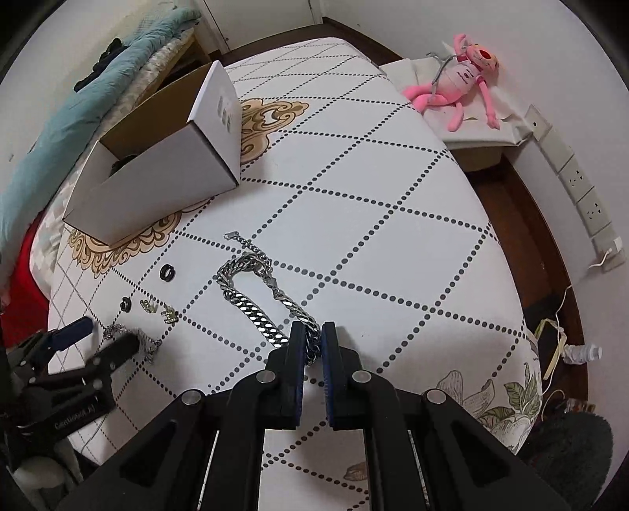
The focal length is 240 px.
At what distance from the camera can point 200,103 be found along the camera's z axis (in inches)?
4.59

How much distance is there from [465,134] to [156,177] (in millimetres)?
610

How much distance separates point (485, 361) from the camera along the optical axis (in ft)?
0.34

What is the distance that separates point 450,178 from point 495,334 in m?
0.11

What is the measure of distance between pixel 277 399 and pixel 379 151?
6.63 inches

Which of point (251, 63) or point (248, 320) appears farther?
point (251, 63)

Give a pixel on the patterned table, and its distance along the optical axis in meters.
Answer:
[393,204], 0.145 meters

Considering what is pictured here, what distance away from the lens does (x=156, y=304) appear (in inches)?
6.25

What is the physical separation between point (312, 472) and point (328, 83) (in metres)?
0.33

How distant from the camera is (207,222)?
171 mm

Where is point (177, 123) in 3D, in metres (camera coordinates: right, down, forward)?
(-0.148, -0.158, 0.202)

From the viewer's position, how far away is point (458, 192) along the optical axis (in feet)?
0.45

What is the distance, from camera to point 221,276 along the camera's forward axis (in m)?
0.15

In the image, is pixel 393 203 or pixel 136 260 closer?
pixel 393 203

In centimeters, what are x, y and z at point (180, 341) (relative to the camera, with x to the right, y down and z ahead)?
(-9.2, 5.1, 14.5)

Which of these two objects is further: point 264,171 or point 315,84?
point 315,84

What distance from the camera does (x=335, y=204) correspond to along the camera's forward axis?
0.15 meters

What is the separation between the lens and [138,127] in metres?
0.18

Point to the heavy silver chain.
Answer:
(251, 307)
